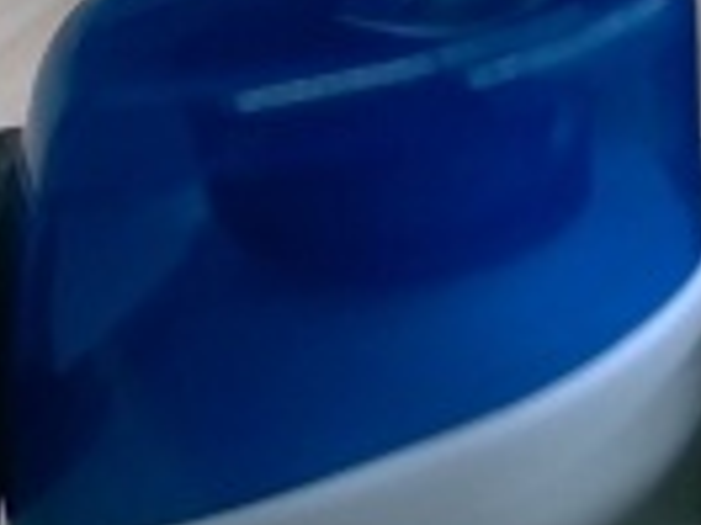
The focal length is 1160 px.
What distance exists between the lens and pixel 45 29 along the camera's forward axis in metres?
0.256

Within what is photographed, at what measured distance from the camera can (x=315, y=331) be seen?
0.238 ft

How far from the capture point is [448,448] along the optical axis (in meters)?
0.075

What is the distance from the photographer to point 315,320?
0.073 m

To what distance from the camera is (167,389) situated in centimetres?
7.4

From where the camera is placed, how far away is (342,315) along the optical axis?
0.072 m

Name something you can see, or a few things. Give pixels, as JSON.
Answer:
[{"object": "blue cap", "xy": [363, 193]}]

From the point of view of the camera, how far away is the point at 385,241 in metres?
0.072

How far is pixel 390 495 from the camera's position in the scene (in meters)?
0.075

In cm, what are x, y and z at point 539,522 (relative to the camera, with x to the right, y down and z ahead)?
(1.2, 1.7, 7.8)
